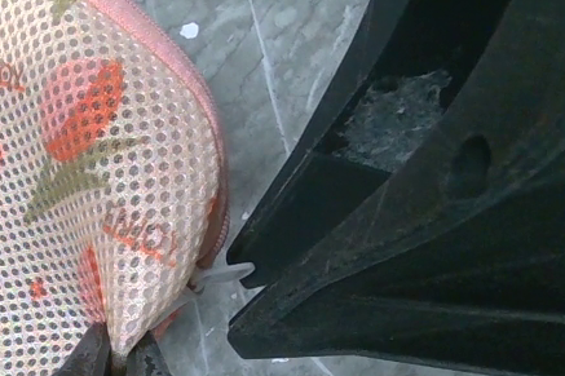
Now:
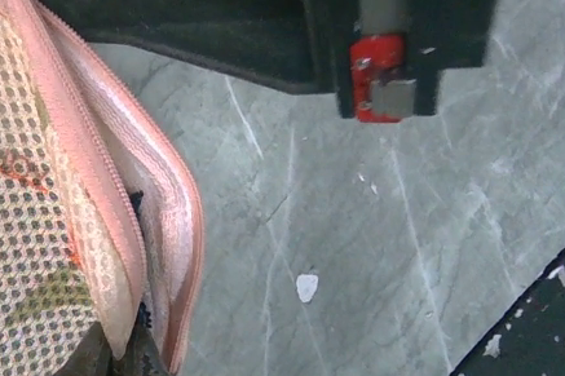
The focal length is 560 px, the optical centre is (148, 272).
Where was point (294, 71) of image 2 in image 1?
moved
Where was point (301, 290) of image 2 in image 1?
hidden
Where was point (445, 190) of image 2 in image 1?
out of view
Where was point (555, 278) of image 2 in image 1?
out of view
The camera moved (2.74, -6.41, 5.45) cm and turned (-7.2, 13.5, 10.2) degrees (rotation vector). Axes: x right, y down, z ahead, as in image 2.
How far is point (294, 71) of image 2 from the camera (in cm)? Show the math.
In image 1: it moved, so can't triangulate
Estimated depth: about 10.7 cm
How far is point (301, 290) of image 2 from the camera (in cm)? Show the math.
In image 1: hidden, so can't triangulate
Estimated depth: about 20.0 cm
